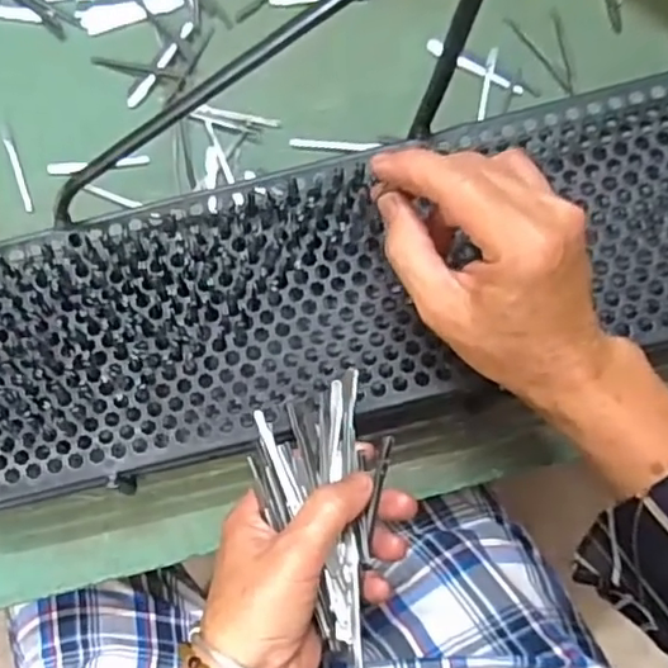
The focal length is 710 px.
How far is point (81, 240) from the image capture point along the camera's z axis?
1.264 ft

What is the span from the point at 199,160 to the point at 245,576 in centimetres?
28.8

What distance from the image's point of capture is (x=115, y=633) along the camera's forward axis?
1.452 ft

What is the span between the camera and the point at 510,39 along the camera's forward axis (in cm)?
52.7

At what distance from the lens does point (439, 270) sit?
337 millimetres

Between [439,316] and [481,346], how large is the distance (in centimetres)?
2.3

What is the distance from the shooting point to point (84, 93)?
48.7 centimetres

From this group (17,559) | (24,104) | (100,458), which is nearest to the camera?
(100,458)

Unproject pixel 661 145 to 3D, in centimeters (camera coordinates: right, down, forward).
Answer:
(16.9, -9.7, 43.7)

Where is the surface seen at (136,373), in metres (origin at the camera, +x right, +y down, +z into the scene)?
(-0.108, 0.022, 0.372)

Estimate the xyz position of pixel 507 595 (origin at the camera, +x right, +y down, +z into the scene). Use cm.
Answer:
(10.4, 16.3, 44.8)

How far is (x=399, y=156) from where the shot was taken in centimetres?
33.4

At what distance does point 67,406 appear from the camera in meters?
0.362

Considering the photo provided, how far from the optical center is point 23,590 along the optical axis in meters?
0.394

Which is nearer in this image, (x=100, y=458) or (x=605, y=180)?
(x=100, y=458)

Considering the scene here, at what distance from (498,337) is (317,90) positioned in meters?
0.259

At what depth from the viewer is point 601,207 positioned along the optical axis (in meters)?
0.421

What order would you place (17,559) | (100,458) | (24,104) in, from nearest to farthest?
(100,458) < (17,559) < (24,104)

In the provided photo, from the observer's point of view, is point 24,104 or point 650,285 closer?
point 650,285

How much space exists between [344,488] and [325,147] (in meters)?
0.251

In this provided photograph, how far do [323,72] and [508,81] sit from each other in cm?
11.9

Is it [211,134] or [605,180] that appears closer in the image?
[605,180]

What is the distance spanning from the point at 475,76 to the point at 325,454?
291 mm
